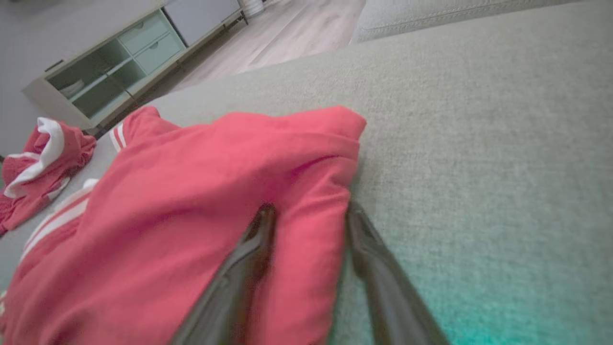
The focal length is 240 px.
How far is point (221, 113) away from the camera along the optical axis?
0.806ft

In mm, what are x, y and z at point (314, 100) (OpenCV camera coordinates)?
(6, -73, 189)

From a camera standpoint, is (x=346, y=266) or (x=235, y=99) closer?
(x=346, y=266)

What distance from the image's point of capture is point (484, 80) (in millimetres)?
134

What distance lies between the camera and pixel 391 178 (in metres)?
0.113

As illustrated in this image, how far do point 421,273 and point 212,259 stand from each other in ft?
0.271

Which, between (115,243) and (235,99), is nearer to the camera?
(115,243)

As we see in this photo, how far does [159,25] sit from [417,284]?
2425 mm

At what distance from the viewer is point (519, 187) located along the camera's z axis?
0.089 meters

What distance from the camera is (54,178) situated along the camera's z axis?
0.297m

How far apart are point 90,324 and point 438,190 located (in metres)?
0.157

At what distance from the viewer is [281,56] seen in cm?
147.3

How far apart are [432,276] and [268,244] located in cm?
6.1

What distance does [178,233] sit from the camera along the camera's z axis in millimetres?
105

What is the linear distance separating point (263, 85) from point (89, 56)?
2.062 meters

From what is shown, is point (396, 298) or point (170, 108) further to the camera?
point (170, 108)

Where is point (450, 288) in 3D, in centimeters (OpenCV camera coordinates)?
(4.9, 3.3, 7.9)

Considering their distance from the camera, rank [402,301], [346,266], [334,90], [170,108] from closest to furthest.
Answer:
[402,301]
[346,266]
[334,90]
[170,108]

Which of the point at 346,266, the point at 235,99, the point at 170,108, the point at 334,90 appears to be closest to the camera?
the point at 346,266

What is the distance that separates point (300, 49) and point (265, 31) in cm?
88.2

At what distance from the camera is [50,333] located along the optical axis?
9.5 centimetres

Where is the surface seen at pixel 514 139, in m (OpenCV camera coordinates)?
(0.092, -0.024, 0.103)

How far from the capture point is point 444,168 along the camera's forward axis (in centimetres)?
10.6
